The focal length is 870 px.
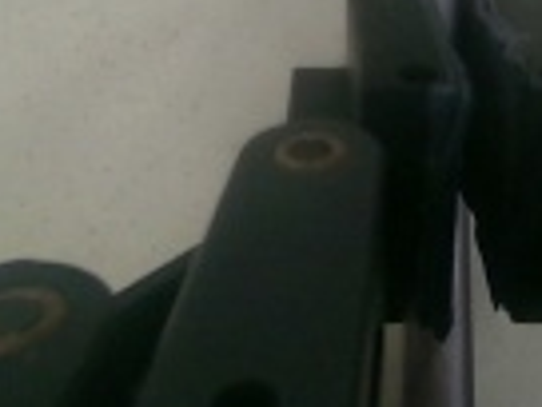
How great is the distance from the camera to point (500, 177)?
0.08 metres

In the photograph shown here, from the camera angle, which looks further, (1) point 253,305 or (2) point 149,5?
(2) point 149,5

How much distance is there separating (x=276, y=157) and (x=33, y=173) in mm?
48

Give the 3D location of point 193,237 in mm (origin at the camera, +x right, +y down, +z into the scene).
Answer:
(-10, 4, 119)

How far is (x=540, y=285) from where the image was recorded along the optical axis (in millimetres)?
86

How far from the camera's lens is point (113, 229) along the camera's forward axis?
0.12m

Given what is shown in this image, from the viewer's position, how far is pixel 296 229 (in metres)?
0.07

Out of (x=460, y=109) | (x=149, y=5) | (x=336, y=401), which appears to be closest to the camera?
(x=336, y=401)

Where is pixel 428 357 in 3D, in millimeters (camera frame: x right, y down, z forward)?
(17, 16, 93)

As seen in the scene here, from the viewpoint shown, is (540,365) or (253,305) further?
(540,365)

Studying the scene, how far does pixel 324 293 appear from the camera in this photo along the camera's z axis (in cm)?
6.4

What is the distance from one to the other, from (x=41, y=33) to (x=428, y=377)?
0.06 metres

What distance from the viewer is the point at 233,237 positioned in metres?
0.07

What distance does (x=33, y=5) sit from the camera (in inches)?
4.42

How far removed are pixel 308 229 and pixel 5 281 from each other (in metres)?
0.02

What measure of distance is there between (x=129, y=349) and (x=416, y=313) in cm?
3.3

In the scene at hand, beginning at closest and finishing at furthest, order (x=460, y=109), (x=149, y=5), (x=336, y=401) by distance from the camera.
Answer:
(x=336, y=401) < (x=460, y=109) < (x=149, y=5)

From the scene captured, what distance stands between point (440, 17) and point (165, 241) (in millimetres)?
49

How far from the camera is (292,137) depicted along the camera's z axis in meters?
0.08

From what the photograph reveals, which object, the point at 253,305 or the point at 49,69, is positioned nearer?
the point at 253,305

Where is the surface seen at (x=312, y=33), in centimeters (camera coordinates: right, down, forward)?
(0.6, -2.3, 11.4)

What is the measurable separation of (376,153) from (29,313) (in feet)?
0.10

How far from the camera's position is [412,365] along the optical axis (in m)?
0.09
